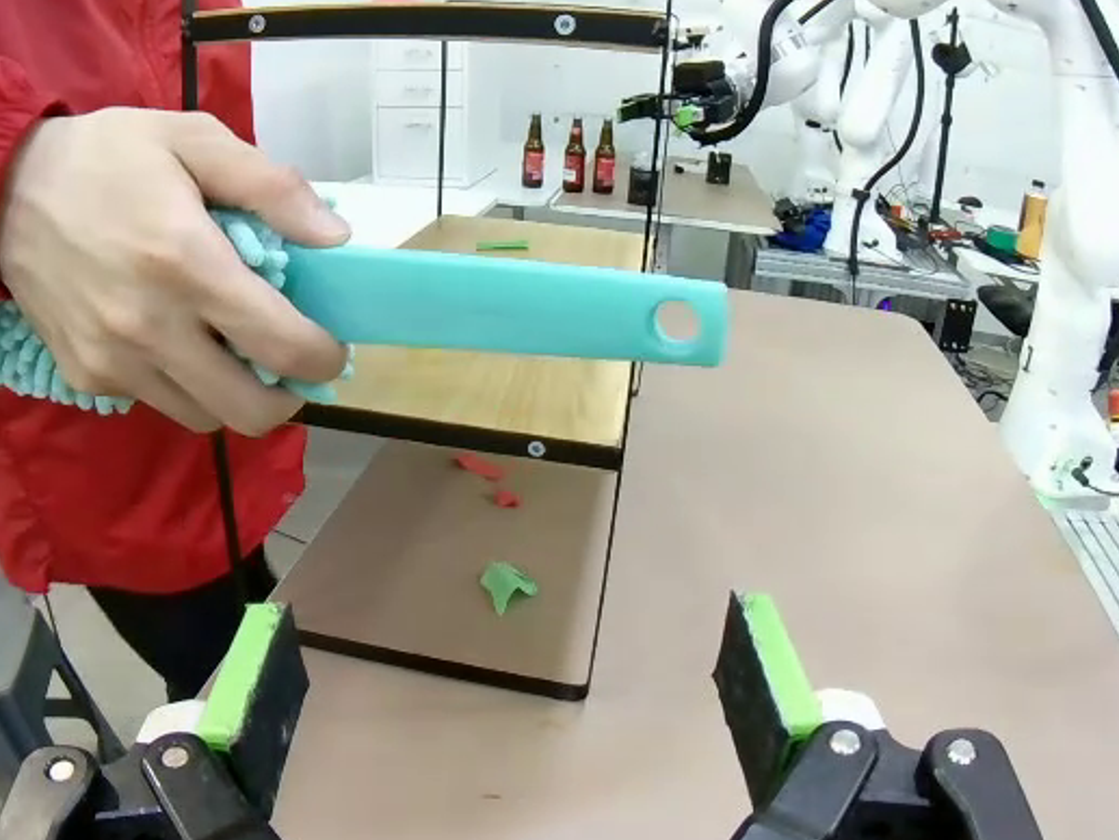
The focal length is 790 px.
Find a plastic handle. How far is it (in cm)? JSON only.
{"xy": [416, 299], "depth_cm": 24.0}
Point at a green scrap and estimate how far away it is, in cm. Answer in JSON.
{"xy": [503, 581], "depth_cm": 49.3}
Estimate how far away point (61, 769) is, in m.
0.086
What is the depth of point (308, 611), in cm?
46.7
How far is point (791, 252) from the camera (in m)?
2.017
